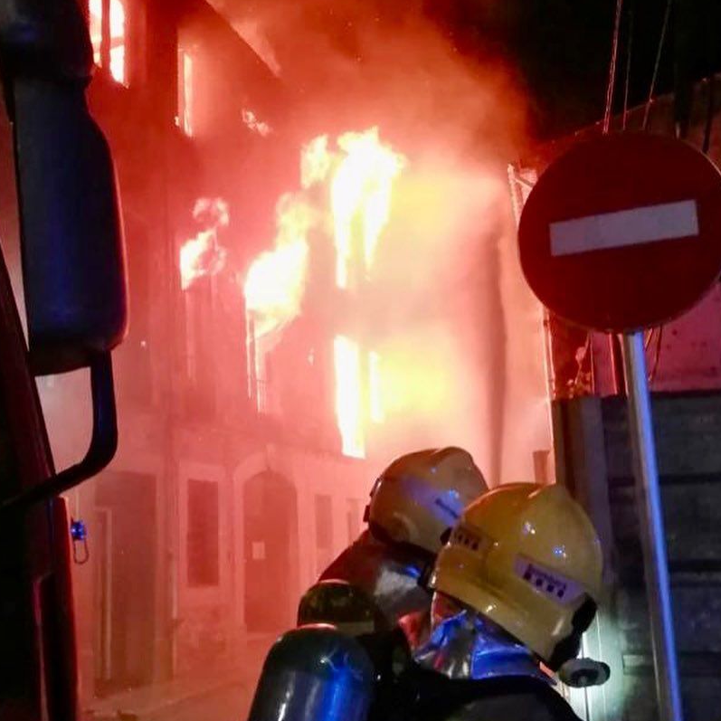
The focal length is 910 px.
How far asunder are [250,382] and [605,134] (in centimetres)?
1824

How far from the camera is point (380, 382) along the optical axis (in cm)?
2982

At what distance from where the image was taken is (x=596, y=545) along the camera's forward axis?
212cm

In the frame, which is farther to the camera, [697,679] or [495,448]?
[495,448]

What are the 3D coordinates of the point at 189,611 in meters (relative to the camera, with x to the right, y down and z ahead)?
(-3.06, 4.51, 16.12)

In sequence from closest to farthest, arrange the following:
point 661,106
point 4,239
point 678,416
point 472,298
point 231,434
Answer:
point 678,416
point 4,239
point 661,106
point 231,434
point 472,298

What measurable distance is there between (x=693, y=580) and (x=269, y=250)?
20.3 m

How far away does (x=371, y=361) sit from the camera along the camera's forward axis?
2881 cm

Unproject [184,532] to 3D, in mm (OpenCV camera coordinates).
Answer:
(-3191, 3124, 16402)

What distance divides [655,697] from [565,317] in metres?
1.17

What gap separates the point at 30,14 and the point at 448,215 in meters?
26.1

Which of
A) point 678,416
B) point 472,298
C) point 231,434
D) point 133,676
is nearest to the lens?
point 678,416

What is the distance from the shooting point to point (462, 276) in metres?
28.2

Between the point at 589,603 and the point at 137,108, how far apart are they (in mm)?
16728

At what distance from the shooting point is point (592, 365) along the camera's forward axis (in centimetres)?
1007

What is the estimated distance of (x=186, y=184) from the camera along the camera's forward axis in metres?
18.7

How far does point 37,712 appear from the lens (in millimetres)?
1844

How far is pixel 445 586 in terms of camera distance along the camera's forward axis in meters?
2.07

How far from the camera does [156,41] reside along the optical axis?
1831 centimetres

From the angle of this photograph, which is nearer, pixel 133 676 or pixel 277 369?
pixel 133 676

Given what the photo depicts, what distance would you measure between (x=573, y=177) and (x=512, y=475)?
85.8ft

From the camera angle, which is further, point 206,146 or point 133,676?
point 206,146

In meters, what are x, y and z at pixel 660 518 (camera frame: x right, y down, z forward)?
(0.80, 0.42, 2.44)
